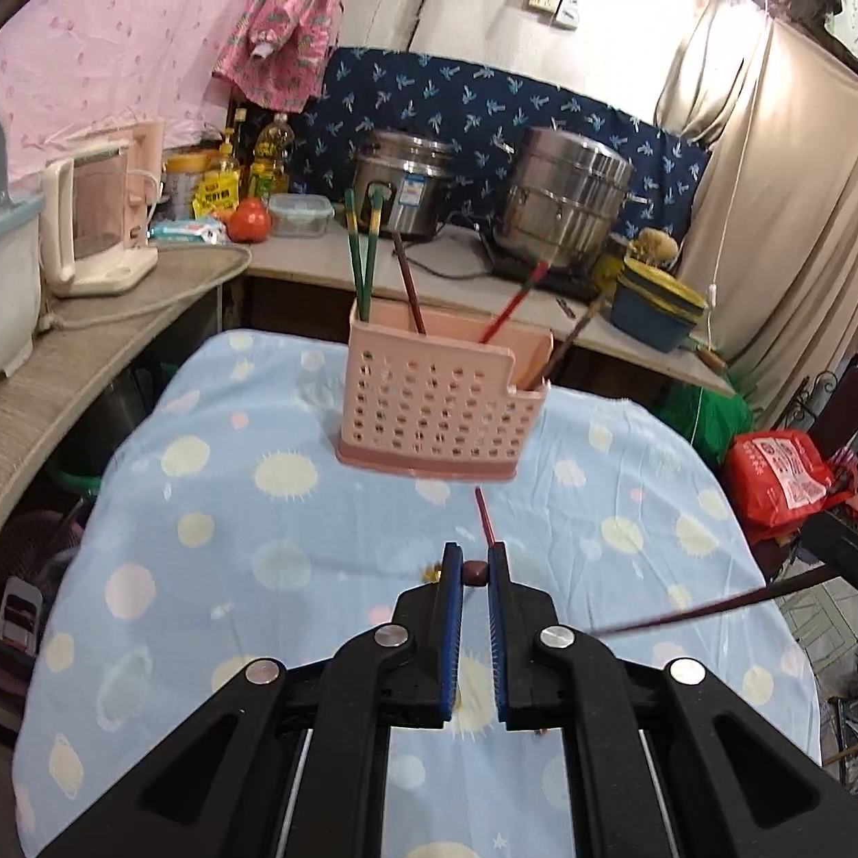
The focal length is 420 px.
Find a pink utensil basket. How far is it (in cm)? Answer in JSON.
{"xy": [433, 406], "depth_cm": 36.2}
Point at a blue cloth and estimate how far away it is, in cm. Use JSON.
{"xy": [232, 542], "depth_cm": 28.9}
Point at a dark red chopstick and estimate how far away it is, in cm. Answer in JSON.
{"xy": [533, 279], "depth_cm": 36.7}
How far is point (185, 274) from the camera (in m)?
0.477
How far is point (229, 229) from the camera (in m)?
0.656
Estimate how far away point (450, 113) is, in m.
0.899
